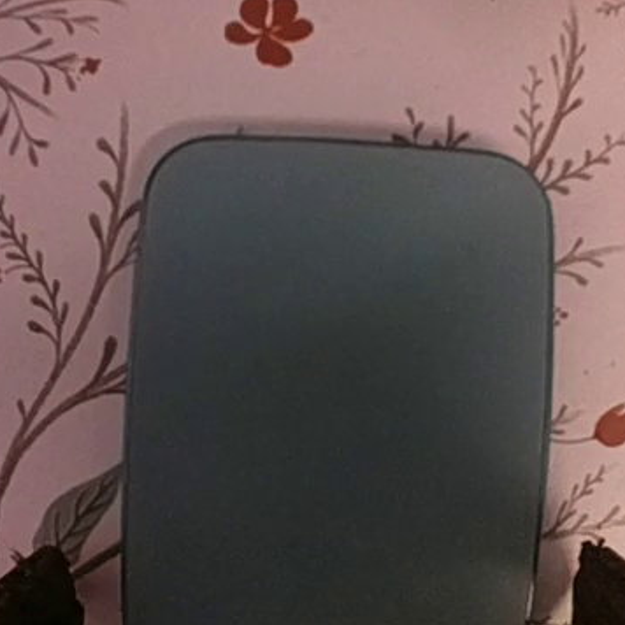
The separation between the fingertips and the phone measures 1.3in.
